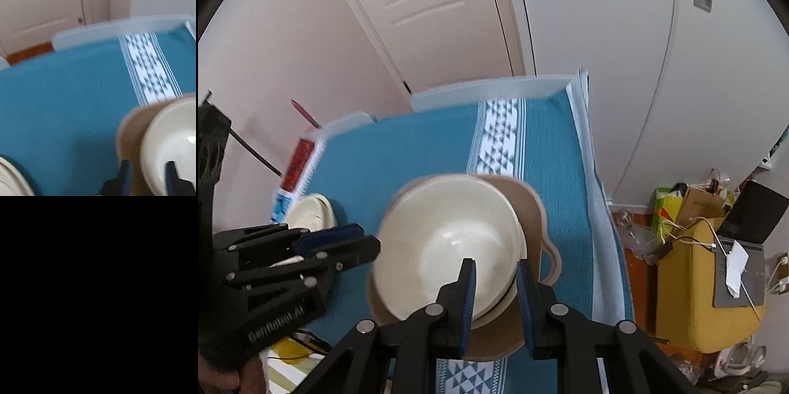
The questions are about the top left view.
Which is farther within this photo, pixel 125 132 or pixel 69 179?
pixel 69 179

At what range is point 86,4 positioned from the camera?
1.15 metres

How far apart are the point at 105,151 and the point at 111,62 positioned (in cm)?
14.6

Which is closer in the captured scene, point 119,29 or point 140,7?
point 119,29

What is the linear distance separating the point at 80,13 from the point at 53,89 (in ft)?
3.65

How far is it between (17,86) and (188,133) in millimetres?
277

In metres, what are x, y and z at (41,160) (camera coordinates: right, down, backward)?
(-0.082, 0.081, -0.230)

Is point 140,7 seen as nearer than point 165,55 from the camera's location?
No

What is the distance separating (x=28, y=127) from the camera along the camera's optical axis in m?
0.26

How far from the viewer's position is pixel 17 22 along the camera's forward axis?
1.16m

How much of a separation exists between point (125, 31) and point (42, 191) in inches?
11.31

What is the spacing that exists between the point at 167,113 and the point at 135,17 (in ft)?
1.38

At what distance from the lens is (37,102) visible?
0.906ft

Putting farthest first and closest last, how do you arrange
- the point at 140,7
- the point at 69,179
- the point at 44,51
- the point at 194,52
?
the point at 44,51, the point at 140,7, the point at 194,52, the point at 69,179

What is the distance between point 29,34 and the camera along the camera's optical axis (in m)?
1.29

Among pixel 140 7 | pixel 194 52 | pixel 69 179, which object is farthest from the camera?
pixel 140 7

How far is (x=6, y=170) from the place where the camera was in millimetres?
191

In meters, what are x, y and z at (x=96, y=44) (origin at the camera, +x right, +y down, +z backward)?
(-0.006, -0.095, -0.316)

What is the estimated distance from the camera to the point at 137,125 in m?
0.18

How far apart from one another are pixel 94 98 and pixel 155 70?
4.25 inches

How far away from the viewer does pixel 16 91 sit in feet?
0.96

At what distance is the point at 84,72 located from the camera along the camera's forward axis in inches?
11.46

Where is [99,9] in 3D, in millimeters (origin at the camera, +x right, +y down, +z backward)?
(-27, -642, -1208)
